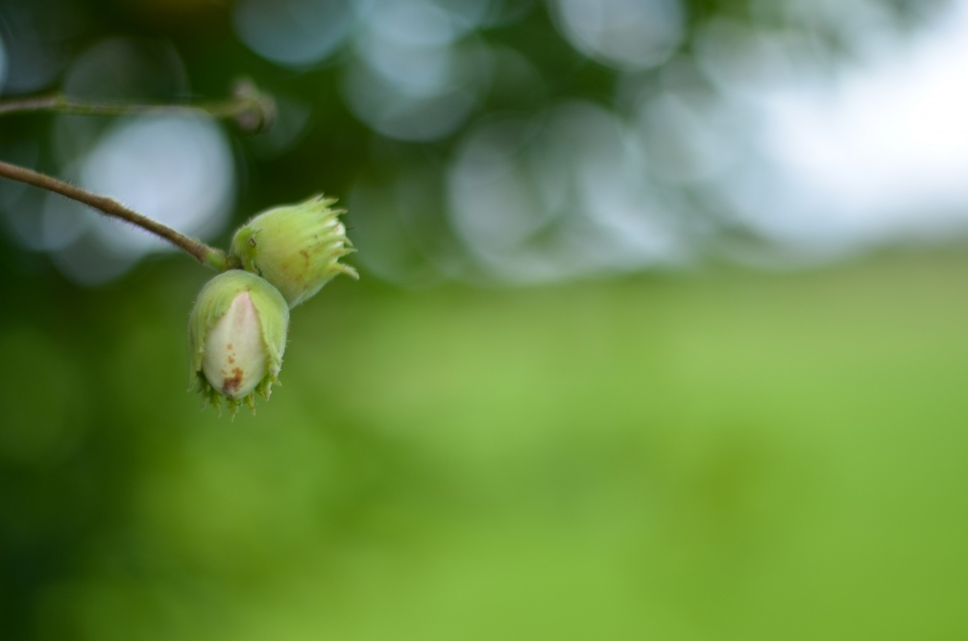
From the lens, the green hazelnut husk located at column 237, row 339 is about 25.5cm away.
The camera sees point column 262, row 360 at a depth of 25.8cm.
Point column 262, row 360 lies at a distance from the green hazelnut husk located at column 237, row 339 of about 0.7cm.
